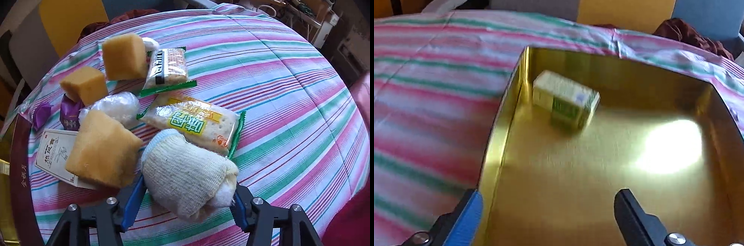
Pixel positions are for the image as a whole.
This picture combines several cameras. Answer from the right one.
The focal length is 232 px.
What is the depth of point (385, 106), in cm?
26.6
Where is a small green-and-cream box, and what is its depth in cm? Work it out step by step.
Location: (566, 103)
Endpoints: (532, 87), (593, 115)
Apparent size = sqrt((593 - 532)^2 + (115 - 87)^2) = 67 px
Real size ≈ 7.4 cm
Depth = focal length * real size / apparent size = 232 * 7.4 / 67 = 25.6 cm
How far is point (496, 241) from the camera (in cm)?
17.7
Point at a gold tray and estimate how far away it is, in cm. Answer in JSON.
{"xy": [734, 131], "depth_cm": 21.9}
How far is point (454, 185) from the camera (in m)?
0.21
